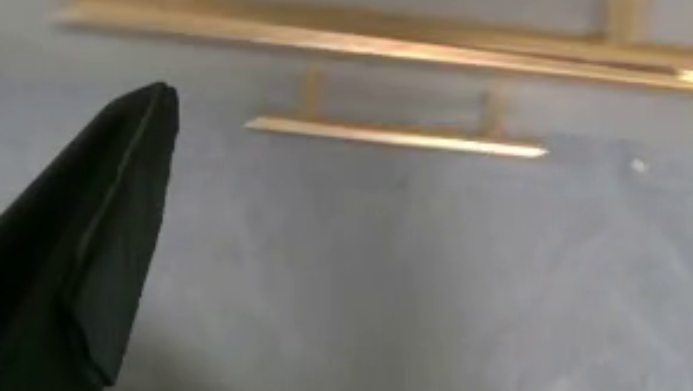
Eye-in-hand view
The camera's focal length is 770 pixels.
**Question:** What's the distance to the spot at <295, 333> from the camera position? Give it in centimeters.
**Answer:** 51.5 centimeters

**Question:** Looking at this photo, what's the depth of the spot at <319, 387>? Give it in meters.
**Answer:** 0.517 meters

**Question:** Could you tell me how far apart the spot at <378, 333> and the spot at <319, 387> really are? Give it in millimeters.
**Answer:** 52 millimeters

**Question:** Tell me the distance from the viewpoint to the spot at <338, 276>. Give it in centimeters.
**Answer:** 50.9 centimeters

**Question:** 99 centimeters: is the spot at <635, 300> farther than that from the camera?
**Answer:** nope

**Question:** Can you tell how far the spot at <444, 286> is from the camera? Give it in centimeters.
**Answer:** 50.1 centimeters

